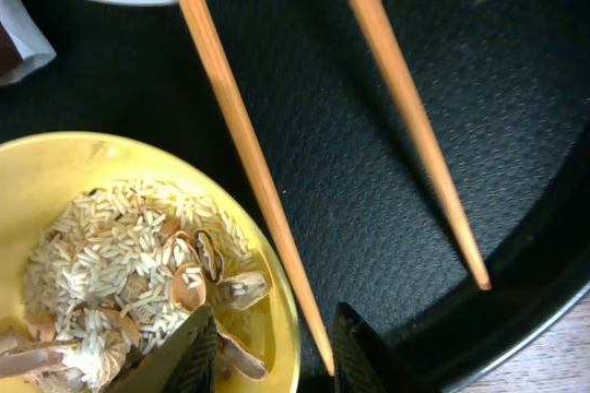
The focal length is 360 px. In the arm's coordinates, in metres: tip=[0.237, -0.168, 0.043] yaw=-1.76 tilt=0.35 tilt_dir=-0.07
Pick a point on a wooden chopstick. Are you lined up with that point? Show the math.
Wooden chopstick: pixel (389, 63)
Spot straight below the gripper: (278, 289)
Gap right in the picture: about 0.040 m
Gap up in the picture: about 0.079 m
Picture right, in the arm's axes = (cos(yaw), sin(yaw)) = (cos(-1.76), sin(-1.76)) = (-0.188, -0.982)
Picture up, in the arm's axes = (-sin(yaw), cos(yaw)) = (0.982, -0.188)
Move = gap right * picture right + gap up * picture up = 0.040 * (-0.188, -0.982) + 0.079 * (0.982, -0.188) = (0.070, -0.054) m
Goal = tip + move = (0.237, -0.168) + (0.070, -0.054) = (0.307, -0.222) m
Length of the move = sqrt(0.070^2 + (-0.054)^2) = 0.088 m
Lined up (within 0.02 m)? 0.088 >= 0.02, so no
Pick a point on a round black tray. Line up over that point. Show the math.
Round black tray: pixel (510, 60)
Spot straight below the gripper: (278, 289)
Gap right in the picture: about 0.086 m
Gap up in the picture: about 0.081 m
Picture right, in the arm's axes = (cos(yaw), sin(yaw)) = (cos(-1.76), sin(-1.76)) = (-0.188, -0.982)
Picture up, in the arm's axes = (-sin(yaw), cos(yaw)) = (0.982, -0.188)
Move = gap right * picture right + gap up * picture up = 0.086 * (-0.188, -0.982) + 0.081 * (0.982, -0.188) = (0.063, -0.100) m
Goal = tip + move = (0.237, -0.168) + (0.063, -0.100) = (0.300, -0.268) m
Length of the move = sqrt(0.063^2 + (-0.100)^2) = 0.118 m
Lined up before moving (within 0.02 m)? 0.118 >= 0.02, so no
